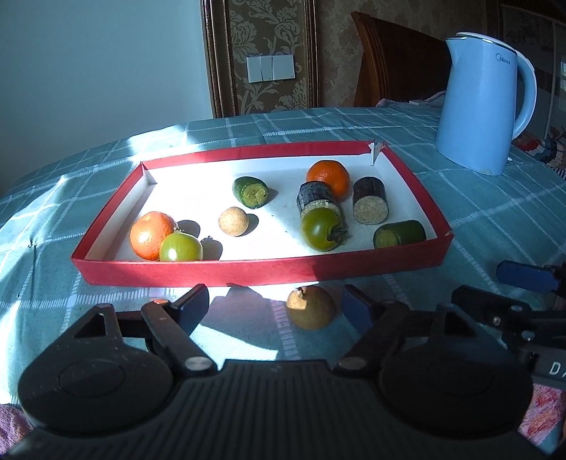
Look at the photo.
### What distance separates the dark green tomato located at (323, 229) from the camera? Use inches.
around 7.8 in

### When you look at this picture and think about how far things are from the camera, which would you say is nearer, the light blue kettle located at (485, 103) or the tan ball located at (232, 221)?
the tan ball

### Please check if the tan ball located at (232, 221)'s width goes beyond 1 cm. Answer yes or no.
yes

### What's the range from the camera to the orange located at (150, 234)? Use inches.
around 7.7 in

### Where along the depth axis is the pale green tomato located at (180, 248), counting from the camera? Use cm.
around 18.1 cm

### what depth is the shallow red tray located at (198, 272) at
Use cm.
around 17.4 cm

